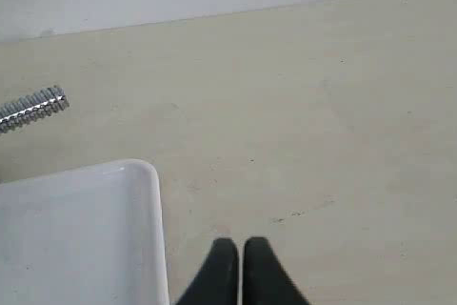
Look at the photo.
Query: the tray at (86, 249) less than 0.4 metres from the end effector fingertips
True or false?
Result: true
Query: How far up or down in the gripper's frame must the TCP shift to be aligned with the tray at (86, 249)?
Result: 0.119 metres down
